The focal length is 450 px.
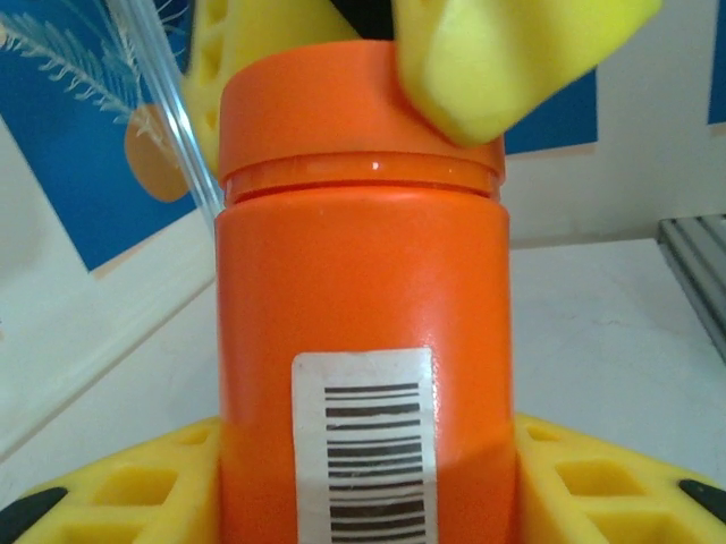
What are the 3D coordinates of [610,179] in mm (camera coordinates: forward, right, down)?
(618, 345, -128)

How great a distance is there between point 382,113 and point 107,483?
2.58 inches

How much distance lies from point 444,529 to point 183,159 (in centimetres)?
83.2

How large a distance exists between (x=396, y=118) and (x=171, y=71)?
32.13 inches

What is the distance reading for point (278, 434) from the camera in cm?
6.2

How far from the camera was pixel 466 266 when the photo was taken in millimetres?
64

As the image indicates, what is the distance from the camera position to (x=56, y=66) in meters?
0.593

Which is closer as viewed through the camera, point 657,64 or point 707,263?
point 707,263

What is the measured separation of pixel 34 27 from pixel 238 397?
72.9 cm

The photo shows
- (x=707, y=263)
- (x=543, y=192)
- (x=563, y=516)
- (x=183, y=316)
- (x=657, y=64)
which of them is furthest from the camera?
(x=183, y=316)

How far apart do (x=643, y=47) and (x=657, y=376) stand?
16.05 inches

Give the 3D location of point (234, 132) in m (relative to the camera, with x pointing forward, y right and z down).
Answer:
(0.068, -0.020, -0.021)

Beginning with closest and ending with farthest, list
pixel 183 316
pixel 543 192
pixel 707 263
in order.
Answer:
1. pixel 707 263
2. pixel 543 192
3. pixel 183 316

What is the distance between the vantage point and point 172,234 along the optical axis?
0.764m

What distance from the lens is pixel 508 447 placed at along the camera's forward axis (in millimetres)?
69

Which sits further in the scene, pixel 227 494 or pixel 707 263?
pixel 707 263

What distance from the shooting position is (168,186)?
2.502 feet

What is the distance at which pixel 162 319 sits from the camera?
726 mm

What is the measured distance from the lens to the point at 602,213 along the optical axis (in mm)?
642

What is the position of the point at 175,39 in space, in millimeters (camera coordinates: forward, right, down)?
(721, -307, -379)

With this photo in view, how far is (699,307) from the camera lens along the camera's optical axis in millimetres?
445

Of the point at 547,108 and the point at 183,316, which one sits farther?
the point at 183,316

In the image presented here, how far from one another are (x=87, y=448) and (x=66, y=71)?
0.495 metres
